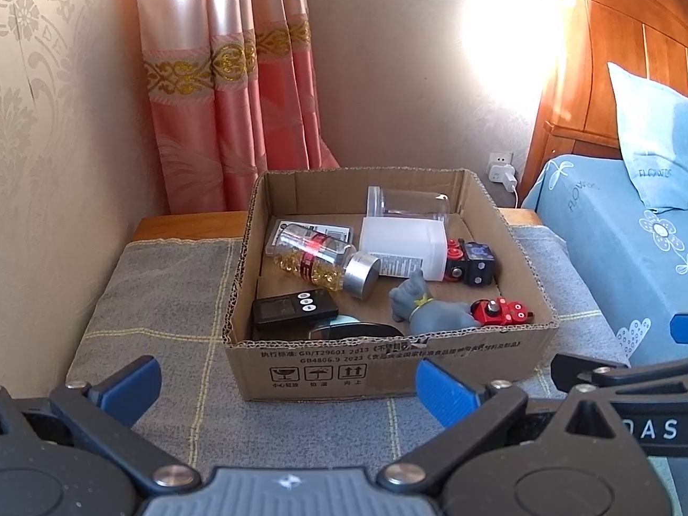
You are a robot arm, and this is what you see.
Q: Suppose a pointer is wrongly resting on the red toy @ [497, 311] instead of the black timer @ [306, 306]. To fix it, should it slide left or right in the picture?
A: left
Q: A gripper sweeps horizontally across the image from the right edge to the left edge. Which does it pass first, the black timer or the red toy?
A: the red toy
